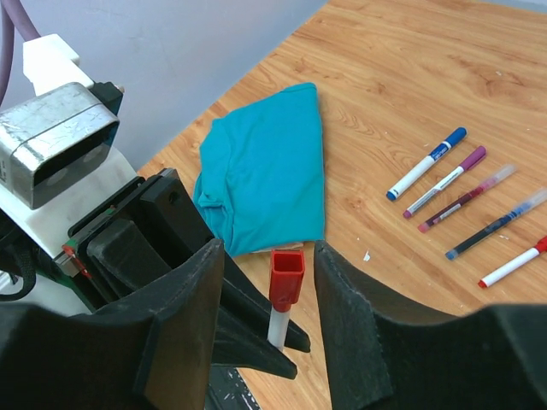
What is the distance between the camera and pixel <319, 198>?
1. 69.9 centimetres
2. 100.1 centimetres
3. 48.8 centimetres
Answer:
3
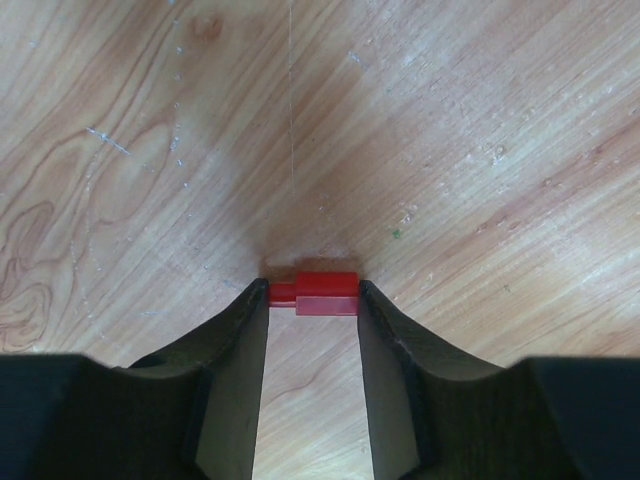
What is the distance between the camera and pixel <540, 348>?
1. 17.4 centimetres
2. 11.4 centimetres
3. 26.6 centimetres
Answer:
1
